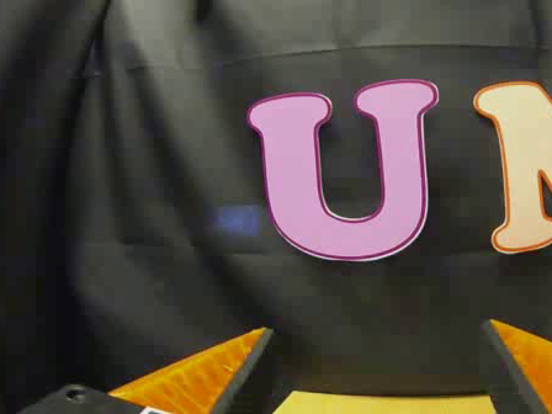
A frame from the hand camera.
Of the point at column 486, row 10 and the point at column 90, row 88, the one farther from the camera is the point at column 90, row 88.
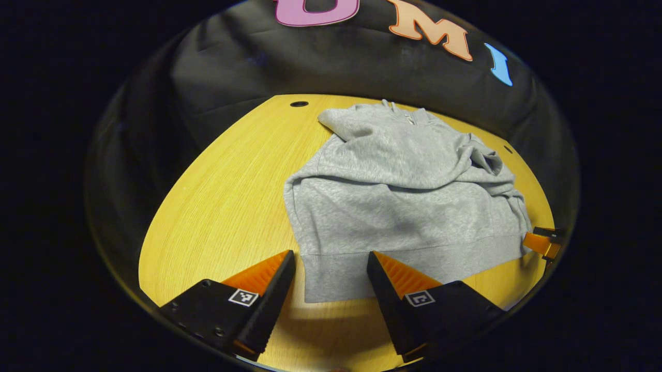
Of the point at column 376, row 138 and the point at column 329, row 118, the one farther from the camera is the point at column 329, row 118.
